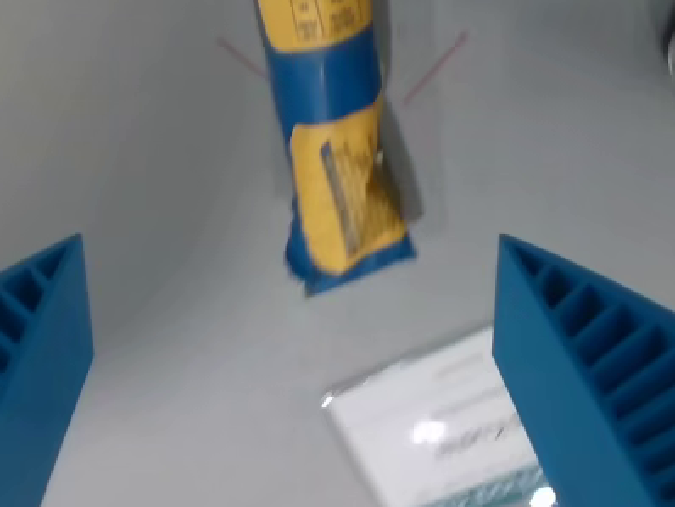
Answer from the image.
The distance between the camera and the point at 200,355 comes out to 14.1in.
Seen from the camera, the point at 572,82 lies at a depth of 12.8in.
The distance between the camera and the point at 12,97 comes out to 12.5in.
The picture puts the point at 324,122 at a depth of 11.5in.
